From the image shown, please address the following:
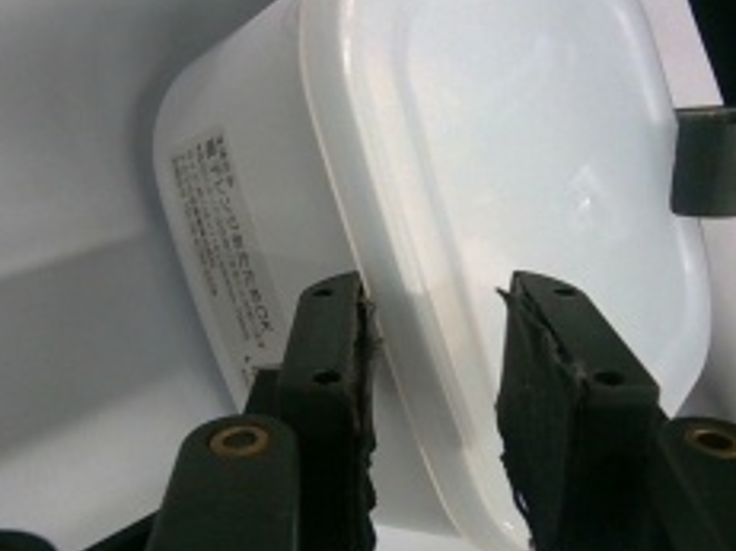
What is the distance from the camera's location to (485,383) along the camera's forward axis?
4.04 inches

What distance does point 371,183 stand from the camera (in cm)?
9.8

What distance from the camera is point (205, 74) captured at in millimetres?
134

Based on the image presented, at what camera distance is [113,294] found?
0.138 m

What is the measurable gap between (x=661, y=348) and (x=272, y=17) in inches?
4.58

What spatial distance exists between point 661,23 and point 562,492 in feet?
1.267

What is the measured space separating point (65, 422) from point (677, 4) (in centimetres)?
42.7

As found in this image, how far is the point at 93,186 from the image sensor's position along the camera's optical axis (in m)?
0.141

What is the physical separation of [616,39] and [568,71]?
3.0 centimetres

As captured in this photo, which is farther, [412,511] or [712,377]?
[712,377]

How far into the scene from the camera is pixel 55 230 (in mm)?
133

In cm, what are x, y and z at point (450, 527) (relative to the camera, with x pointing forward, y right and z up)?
(10.7, 1.3, -4.0)

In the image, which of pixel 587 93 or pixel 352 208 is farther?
pixel 587 93

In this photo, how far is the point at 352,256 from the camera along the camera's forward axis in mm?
101

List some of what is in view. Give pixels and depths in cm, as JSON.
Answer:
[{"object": "printed label", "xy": [230, 240], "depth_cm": 13.0}]

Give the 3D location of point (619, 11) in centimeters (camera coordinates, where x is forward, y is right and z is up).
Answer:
(16.9, 6.1, 6.4)

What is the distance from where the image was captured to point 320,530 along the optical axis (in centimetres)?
7.7

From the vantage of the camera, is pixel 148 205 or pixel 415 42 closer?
pixel 415 42
